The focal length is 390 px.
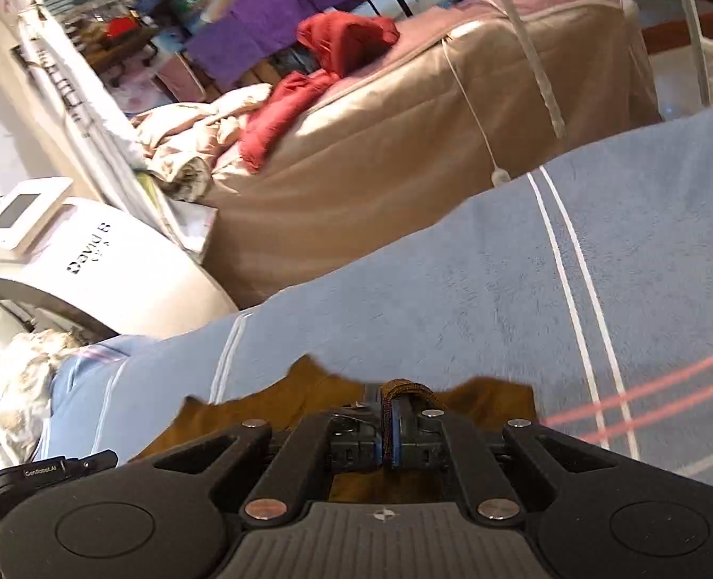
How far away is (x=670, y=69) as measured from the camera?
43.45 inches

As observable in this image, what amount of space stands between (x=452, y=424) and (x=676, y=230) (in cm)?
19.2

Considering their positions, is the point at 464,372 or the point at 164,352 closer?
the point at 464,372

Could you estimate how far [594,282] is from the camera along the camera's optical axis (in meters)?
0.20

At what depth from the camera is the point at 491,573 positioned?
0.131 feet

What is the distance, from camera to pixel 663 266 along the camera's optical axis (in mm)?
170

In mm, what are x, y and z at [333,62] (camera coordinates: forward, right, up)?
(876, -67, 565)

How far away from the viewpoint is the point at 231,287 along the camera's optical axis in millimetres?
1232

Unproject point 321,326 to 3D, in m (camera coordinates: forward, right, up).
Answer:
(0.316, -0.028, -0.029)

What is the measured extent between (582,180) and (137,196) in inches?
43.25

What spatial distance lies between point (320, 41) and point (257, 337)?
86.0cm

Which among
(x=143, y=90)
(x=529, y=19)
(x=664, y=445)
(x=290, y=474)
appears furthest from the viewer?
(x=143, y=90)

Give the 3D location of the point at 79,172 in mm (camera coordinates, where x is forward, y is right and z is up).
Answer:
(943, -833, 350)

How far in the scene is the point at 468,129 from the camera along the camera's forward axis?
835 mm

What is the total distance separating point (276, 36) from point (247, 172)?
1034 mm

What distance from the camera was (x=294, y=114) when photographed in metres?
0.91

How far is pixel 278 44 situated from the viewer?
5.196 feet

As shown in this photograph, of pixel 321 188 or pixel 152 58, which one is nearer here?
pixel 321 188

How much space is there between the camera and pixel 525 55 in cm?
68.9

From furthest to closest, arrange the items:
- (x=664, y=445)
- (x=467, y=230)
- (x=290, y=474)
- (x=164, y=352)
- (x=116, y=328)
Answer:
1. (x=116, y=328)
2. (x=164, y=352)
3. (x=467, y=230)
4. (x=664, y=445)
5. (x=290, y=474)

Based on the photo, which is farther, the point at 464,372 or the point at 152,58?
the point at 152,58

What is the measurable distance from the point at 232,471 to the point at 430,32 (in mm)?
1023

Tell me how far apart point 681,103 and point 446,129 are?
1.03 m
